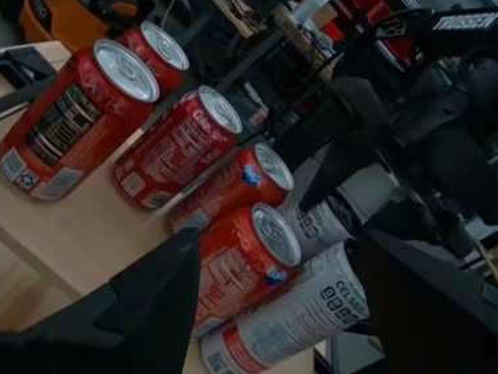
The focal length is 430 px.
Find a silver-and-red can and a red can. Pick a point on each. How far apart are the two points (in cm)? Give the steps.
Silver-and-red can: at (145, 39), depth ≈ 35.8 cm
Red can: at (96, 105), depth ≈ 27.6 cm
Difference across the image ≈ 7.0 cm
Depth difference = 35.8 − 27.6 = 8.2 cm
Total distance = √(difference across the image² + depth difference²) = √(7.0² + 8.2²) = 10.8 cm
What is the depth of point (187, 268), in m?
0.09
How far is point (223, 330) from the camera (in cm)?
34.6
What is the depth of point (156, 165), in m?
0.38
